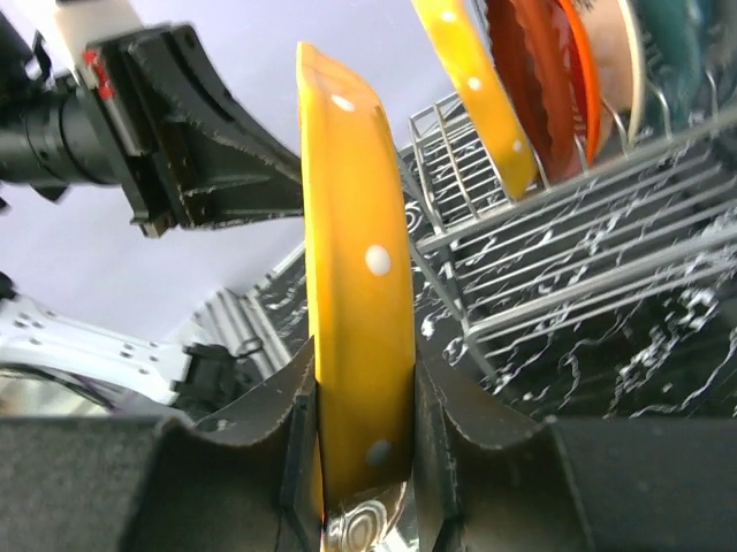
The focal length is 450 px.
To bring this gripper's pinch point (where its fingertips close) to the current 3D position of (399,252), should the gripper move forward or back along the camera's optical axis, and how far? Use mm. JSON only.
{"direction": "back", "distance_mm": 40}

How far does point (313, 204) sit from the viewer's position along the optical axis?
0.102 metres

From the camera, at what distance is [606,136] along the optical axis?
0.323 m

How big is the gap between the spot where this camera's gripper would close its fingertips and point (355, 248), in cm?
5.3

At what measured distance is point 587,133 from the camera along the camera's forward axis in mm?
314

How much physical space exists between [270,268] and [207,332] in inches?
6.87

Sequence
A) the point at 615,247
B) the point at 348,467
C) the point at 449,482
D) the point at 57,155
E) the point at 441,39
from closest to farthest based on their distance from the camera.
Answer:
the point at 449,482 < the point at 348,467 < the point at 57,155 < the point at 441,39 < the point at 615,247

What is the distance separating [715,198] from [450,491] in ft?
1.902

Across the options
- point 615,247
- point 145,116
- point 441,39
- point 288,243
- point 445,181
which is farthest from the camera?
point 288,243

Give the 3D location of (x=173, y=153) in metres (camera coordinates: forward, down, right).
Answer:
(0.231, -0.066, -0.103)

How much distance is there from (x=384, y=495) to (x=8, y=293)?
529 millimetres

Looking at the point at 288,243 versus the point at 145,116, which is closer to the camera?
the point at 145,116

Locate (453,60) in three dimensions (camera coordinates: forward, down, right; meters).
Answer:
(0.274, -0.135, 0.049)

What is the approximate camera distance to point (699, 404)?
394 millimetres

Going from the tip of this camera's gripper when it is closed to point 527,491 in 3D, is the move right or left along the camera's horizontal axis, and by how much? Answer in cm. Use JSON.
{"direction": "right", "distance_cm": 1.6}

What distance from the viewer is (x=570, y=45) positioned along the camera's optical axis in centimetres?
29.0

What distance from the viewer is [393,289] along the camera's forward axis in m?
0.107

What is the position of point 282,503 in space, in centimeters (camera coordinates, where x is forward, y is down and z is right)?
(6.5, 3.2, -1.3)

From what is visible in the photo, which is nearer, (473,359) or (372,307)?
(372,307)

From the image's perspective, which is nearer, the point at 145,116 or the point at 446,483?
the point at 446,483

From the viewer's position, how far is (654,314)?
0.455 metres

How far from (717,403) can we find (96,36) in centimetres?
51.8

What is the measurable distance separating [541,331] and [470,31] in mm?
340

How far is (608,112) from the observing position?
31.3cm

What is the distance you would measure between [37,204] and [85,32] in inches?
22.68

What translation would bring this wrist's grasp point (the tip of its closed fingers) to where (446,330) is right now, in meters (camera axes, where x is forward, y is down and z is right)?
(0.422, 0.043, 0.094)

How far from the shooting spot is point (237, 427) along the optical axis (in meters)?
0.071
